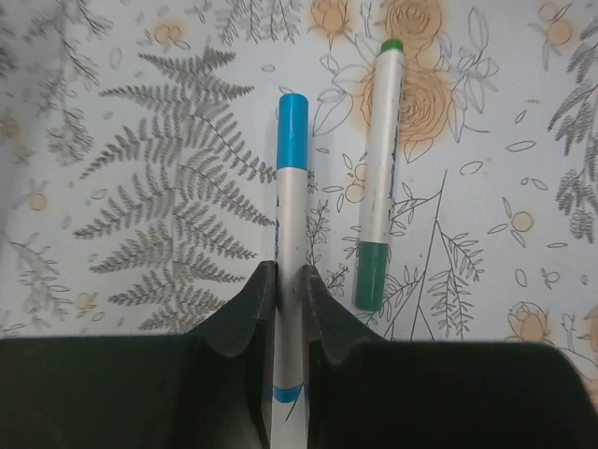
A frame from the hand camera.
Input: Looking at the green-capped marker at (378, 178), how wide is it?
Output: 0.5 in
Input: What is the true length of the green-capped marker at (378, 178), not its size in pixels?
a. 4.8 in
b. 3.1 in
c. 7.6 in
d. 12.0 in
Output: a. 4.8 in
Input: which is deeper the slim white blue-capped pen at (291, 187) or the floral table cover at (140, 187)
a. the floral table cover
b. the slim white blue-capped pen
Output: a. the floral table cover
